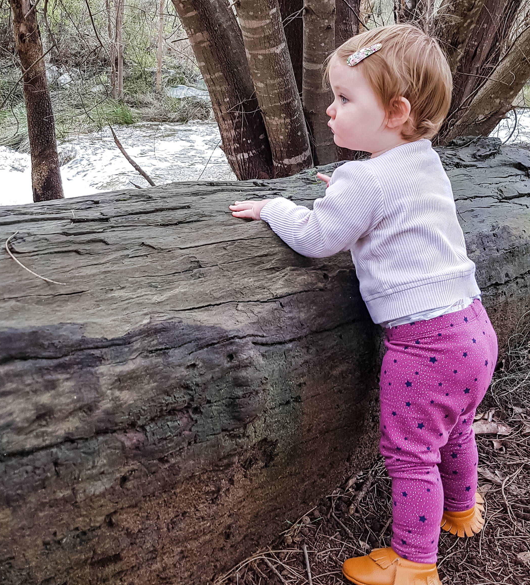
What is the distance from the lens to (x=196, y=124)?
8574 mm

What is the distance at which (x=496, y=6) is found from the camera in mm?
3479

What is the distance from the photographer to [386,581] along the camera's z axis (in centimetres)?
160

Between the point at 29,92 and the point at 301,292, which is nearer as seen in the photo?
the point at 301,292

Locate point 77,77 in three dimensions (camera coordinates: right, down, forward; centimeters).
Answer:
(-233, -268, 697)

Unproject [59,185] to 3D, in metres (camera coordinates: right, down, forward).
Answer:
(-1.60, -0.83, 4.34)

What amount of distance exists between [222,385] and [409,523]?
697 mm

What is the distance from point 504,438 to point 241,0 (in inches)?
92.0

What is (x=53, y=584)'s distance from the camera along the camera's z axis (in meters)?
1.18

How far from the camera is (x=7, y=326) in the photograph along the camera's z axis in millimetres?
1201

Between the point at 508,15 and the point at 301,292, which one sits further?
the point at 508,15

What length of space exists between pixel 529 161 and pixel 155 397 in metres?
2.48

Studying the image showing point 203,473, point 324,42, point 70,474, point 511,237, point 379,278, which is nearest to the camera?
point 70,474

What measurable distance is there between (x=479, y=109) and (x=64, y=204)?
2561mm

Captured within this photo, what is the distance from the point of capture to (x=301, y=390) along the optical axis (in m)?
1.62

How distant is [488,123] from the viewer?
3.42 meters

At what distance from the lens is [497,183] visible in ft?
8.78

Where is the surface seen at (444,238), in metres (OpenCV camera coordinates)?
(0.51, -0.15, 1.64)

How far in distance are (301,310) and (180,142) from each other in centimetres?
652

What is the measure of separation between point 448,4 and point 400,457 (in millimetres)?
2776

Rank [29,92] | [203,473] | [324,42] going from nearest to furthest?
[203,473] → [324,42] → [29,92]

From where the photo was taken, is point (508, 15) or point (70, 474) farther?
point (508, 15)

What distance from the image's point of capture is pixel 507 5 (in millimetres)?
3586
